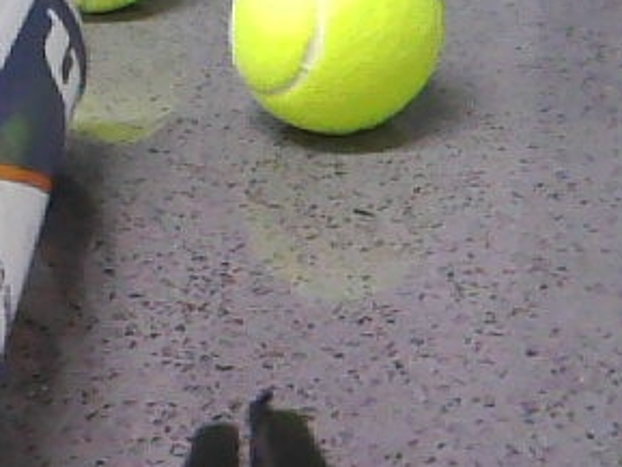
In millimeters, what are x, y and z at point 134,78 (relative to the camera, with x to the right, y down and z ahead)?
(-66, -58, 394)

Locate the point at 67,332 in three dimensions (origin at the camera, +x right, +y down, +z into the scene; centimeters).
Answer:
(-6.0, 2.4, 25.8)

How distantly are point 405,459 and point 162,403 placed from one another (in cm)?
5.5

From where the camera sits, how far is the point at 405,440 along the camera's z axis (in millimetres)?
224

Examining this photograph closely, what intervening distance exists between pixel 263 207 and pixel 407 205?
41 millimetres

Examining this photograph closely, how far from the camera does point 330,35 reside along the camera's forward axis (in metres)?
0.31

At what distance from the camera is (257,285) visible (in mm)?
274

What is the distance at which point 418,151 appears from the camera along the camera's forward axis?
1.099 feet

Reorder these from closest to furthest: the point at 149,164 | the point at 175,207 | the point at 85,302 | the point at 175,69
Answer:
the point at 85,302, the point at 175,207, the point at 149,164, the point at 175,69

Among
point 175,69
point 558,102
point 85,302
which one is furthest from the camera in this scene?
point 175,69

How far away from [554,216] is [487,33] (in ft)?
0.46

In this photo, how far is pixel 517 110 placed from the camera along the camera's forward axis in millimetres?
359

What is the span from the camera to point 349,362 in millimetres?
246

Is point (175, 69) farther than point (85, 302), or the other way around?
point (175, 69)

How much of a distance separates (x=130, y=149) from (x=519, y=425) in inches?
6.61

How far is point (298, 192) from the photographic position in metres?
0.32

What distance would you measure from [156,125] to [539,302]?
0.15 meters

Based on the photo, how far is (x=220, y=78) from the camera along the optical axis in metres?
0.39

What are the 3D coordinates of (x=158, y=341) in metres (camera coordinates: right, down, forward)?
(-0.037, 0.026, 0.254)

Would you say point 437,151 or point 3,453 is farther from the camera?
point 437,151

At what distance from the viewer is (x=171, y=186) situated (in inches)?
12.61

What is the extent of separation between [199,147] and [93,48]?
10.5cm

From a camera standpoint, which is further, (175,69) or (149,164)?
(175,69)
